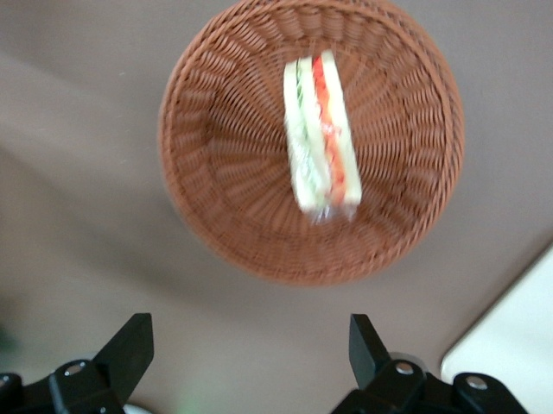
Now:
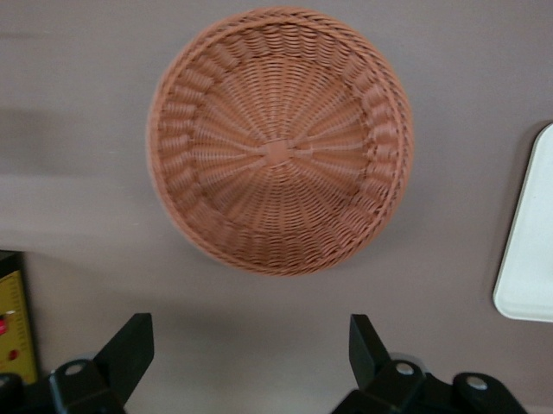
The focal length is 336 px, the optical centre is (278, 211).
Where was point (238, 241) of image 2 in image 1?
[226, 223]
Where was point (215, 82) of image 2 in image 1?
[268, 47]
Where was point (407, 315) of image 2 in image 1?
hidden
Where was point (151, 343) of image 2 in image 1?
on the gripper
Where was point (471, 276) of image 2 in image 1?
[432, 334]
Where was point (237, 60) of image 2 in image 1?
[302, 33]
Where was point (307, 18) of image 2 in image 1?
[402, 25]
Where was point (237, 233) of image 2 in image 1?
[228, 214]
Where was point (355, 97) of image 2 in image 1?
[408, 128]
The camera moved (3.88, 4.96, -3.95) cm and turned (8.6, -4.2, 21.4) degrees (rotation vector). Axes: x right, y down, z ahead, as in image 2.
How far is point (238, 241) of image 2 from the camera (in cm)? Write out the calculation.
Same point in image 1: (226, 223)
Lens distortion: small
Without the rotation = (226, 223) rotated by (-8.6, 4.2, -21.4) degrees = (267, 287)
Shift in y = 287 - 241 = 46 px
Pixels from centre = 287 - 211 = 76 px
Depth = (focal length * move down - pixels from centre * move ahead) / shift = (336 * 4.96 - 76 * (-3.95)) / 46 = (1666.56 - (-300.2)) / 46 = 1966.76 / 46 = 42.8 cm
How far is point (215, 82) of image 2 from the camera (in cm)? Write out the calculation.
Same point in image 1: (268, 47)
Lens distortion: small
Without the rotation = (268, 47) rotated by (-8.6, 4.2, -21.4) degrees = (245, 115)
Shift in y = 115 - 82 = 33 px
Pixels from centre = 115 - 211 = -96 px
Depth = (focal length * move down - pixels from centre * move ahead) / shift = (336 * 4.96 - (-96) * (-3.95)) / 33 = (1666.56 - 379.2) / 33 = 1287.36 / 33 = 39.0 cm
